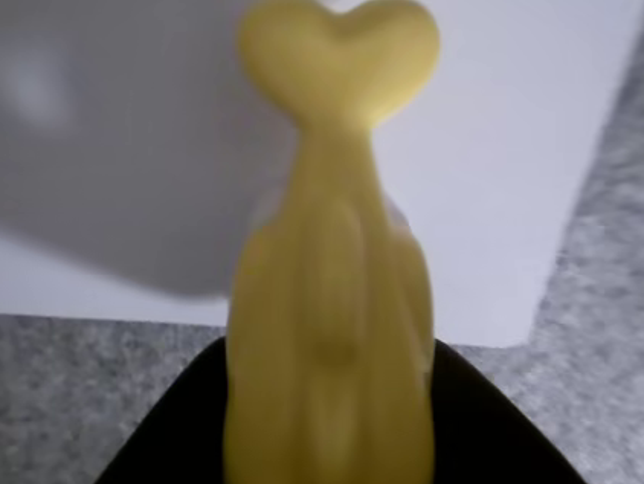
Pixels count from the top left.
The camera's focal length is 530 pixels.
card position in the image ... <511, 64>
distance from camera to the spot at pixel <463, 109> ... 15.3 centimeters.
